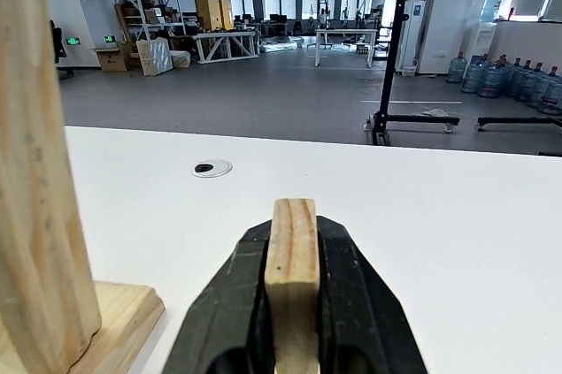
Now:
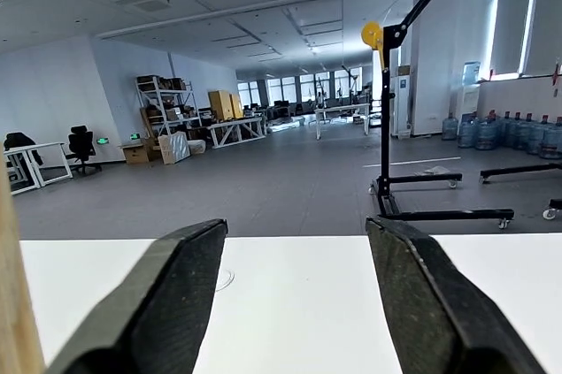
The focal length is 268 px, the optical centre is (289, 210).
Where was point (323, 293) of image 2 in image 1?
[324, 184]
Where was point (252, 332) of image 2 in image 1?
[253, 210]
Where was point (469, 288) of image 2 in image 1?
on the gripper
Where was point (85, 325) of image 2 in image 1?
on the gripper
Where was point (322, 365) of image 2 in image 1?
hidden
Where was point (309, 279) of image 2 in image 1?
[310, 174]
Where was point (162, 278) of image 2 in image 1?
on the gripper
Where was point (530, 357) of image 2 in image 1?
on the gripper
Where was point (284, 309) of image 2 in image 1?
[285, 195]
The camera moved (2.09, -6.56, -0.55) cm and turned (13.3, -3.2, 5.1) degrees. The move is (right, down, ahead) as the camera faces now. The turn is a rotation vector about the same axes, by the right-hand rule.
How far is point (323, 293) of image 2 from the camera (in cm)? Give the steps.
Match in image 1: (324, 184)
Lens distortion: small
Without the rotation = (324, 184) rotated by (-13.3, 3.2, -5.1) degrees = (340, 243)
Shift in y = 243 - 293 = -50 px
Pixels from centre = 243 - 210 = 33 px
Depth = (focal length · move down - pixels from centre · move ahead) / shift = (268 · (-6.56) - 33 · (-0.55)) / (-50) = (-1758.08 - (-18.15)) / (-50) = -1739.93 / (-50) = 34.8 cm
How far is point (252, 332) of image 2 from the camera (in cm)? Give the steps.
Match in image 1: (253, 210)
Lens distortion: small
Without the rotation = (253, 210) rotated by (-13.3, 3.2, -5.1) degrees = (270, 276)
Shift in y = 276 - 332 = -56 px
Pixels from centre = 276 - 210 = 66 px
Depth = (focal length · move down - pixels from centre · move ahead) / shift = (268 · (-6.56) - 66 · (-0.55)) / (-56) = (-1758.08 - (-36.3)) / (-56) = -1721.78 / (-56) = 30.7 cm
